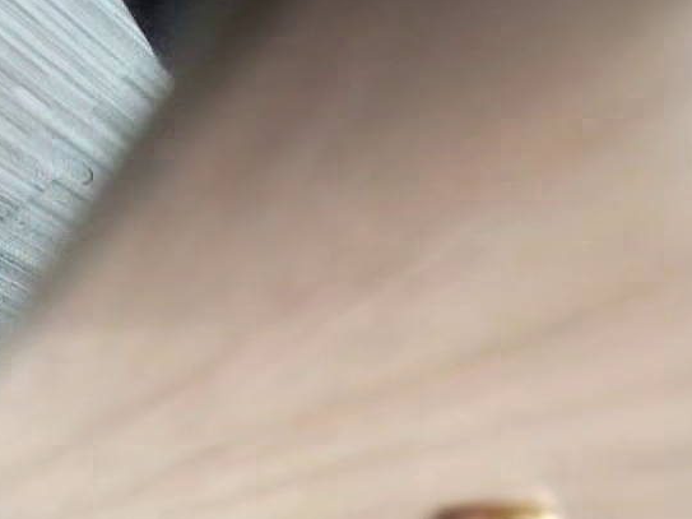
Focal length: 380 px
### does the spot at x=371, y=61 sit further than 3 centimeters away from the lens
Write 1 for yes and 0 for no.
1

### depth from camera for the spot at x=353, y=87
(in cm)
About 6.7 centimeters.

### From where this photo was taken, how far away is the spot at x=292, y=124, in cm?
About 7.3 centimeters.

